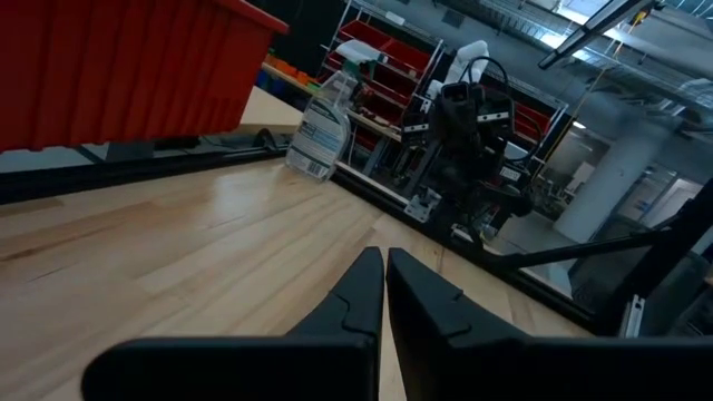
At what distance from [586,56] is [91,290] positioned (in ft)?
16.959

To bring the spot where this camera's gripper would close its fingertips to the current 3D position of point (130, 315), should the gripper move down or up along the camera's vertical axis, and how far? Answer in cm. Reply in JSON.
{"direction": "down", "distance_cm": 6.6}

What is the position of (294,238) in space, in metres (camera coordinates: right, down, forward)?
(-0.088, 0.046, 0.490)

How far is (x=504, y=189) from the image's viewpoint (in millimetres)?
818

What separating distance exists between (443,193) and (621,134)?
4.623 metres

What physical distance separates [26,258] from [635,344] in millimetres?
373

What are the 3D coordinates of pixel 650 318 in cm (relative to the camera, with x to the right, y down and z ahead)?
(53.5, 20.9, 65.7)

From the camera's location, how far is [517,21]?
428.0 centimetres

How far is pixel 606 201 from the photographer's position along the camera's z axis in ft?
14.051

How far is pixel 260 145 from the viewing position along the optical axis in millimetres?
742

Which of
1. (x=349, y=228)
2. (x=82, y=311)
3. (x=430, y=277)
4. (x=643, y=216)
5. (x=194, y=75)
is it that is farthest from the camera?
(x=643, y=216)

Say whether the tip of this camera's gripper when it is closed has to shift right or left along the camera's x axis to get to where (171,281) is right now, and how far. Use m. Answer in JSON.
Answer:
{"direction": "left", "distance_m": 0.179}

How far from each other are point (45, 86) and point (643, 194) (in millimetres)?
5251

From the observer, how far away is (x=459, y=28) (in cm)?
453.0

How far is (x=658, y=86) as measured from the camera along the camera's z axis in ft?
12.895

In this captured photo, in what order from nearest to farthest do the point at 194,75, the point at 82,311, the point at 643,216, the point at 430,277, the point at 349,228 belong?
the point at 430,277 < the point at 82,311 < the point at 194,75 < the point at 349,228 < the point at 643,216

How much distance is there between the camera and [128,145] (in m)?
0.452

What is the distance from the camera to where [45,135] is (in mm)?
329

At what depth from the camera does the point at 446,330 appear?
2.41 inches

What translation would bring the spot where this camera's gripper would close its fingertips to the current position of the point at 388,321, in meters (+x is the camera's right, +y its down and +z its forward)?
(0.023, 0.114, 0.301)

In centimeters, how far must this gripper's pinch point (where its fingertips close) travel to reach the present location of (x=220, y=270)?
30.1

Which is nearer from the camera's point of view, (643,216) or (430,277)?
(430,277)

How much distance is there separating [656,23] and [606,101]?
2.930 ft

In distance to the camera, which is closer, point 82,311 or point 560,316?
point 82,311

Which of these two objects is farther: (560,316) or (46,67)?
(560,316)

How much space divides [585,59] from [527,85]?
660 millimetres

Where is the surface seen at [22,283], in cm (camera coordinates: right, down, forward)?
(-24.2, 5.7, 25.7)
